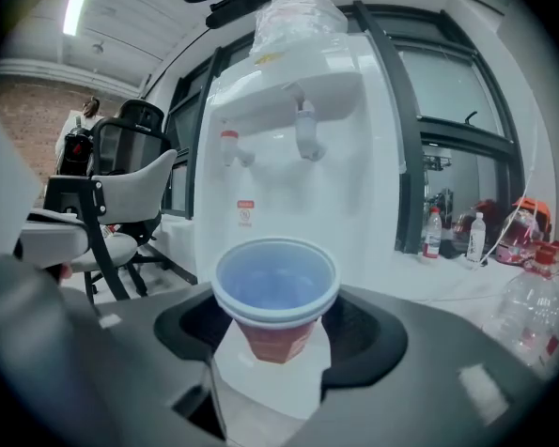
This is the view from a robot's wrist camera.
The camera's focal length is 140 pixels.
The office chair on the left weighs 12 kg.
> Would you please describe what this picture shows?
A gripper holds a cup in front of a white water dispenser in a room with an office chair on the left and plastic bottles by the window on the right.
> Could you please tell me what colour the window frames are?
Dark grey or black
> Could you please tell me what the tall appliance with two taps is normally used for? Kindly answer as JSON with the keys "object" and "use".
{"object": "water dispenser", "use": "dispensing drinking water"}
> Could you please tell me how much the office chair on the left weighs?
The office chair on the left weighs 12 kg.
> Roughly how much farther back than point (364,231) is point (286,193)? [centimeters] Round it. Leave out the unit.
5
